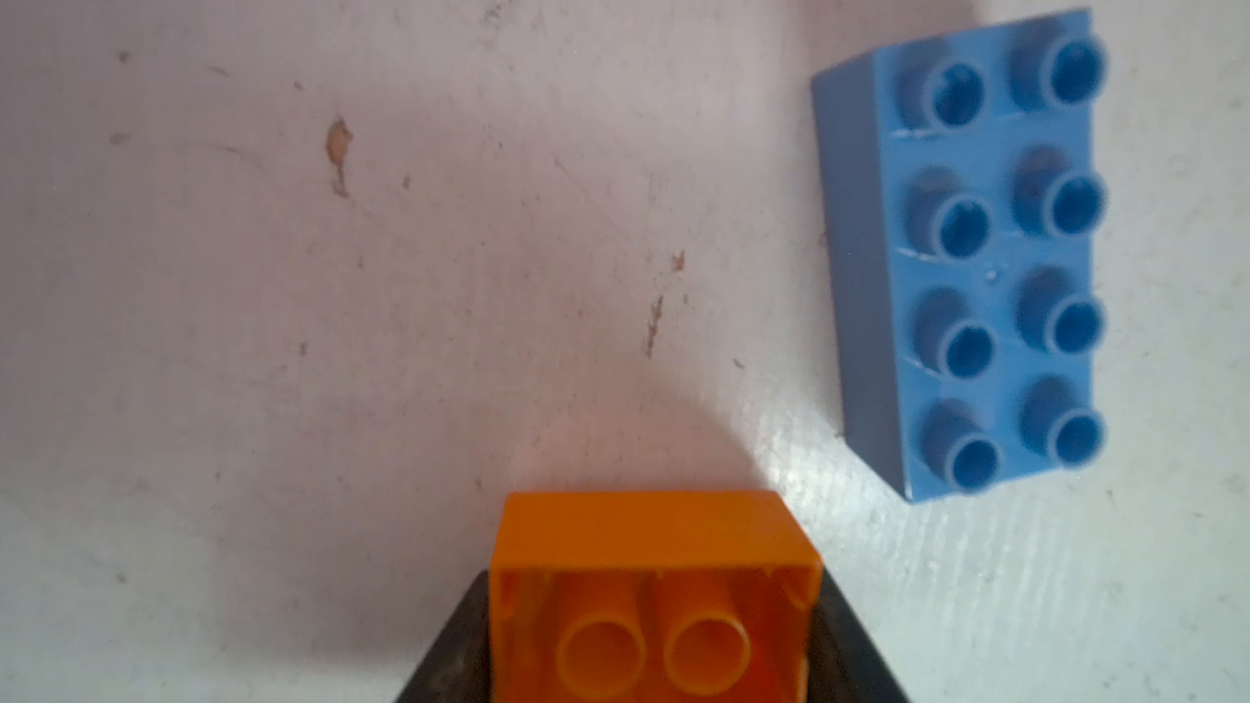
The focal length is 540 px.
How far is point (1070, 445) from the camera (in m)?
0.088
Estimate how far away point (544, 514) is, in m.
0.090
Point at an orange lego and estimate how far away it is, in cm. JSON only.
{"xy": [646, 567], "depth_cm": 7.6}
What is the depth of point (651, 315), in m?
0.094
